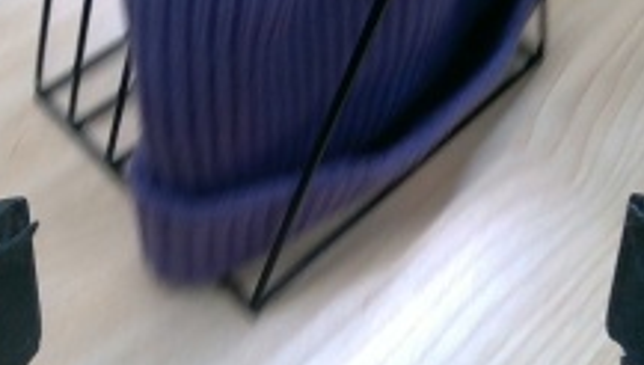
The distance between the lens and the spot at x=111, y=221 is 266 millimeters.
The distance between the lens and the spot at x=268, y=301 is 248 millimeters.
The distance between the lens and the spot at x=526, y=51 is 330 millimeters.
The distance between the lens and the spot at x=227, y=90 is 192 millimeters.
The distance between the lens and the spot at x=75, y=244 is 258 millimeters.
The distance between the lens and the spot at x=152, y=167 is 206 millimeters.
